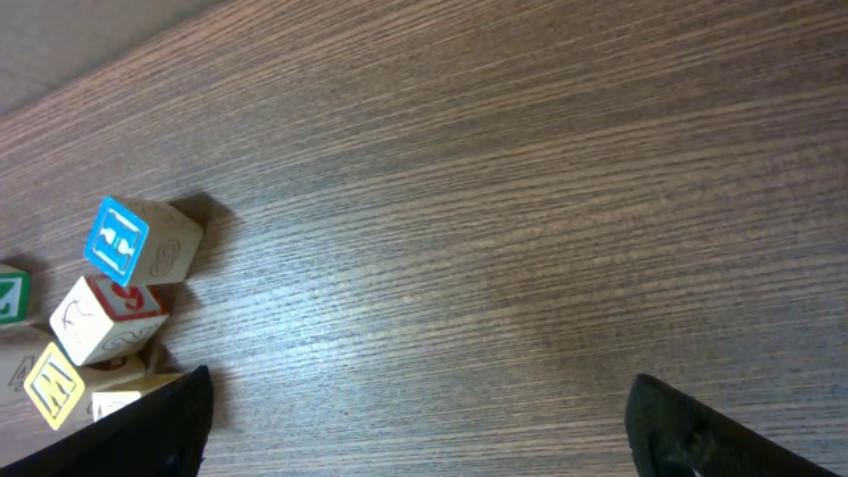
Find the depth of the baseball cube seen at (x=60, y=384). [centimetres] Round it.
19
The tree cube seen at (x=146, y=237) — how far ahead of the fingertips along the approach axis? [centimetres] Round it.
9
What distance lies between the white picture cube seen at (x=24, y=342) and the tips of the gripper? [centimetres] Round it.
24
Which side of the fingers is the tree cube seen at (x=146, y=237) on, and how far over? [centimetres] Round it.
11 left
